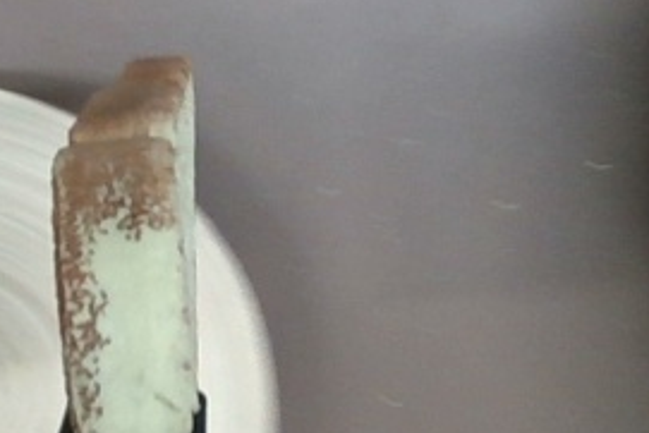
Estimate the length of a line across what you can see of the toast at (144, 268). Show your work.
Real size ≈ 1.9 cm
Opposite edges: (56, 270), (195, 268)
Size in pixels = √((195 - 56)² + (270 - 268)²) = 139 px
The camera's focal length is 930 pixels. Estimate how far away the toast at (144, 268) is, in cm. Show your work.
Depth = focal length · real size / size in pixels = 930 · 1.9 / 139 = 12.7 cm
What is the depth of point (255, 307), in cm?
44.0
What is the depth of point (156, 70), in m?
0.170
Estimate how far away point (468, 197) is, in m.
0.437
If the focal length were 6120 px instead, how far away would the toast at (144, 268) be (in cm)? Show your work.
Depth = focal length · real size / size in pixels = 6120 · 1.9 / 139 = 83.7 cm
